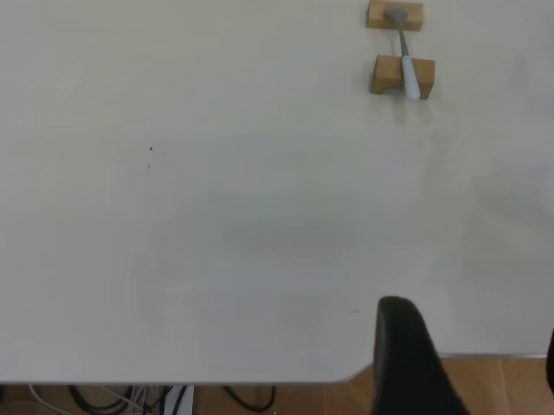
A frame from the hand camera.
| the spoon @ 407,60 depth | 55 centimetres |
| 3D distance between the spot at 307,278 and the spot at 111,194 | 21 centimetres |
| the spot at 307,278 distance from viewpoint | 49 centimetres |
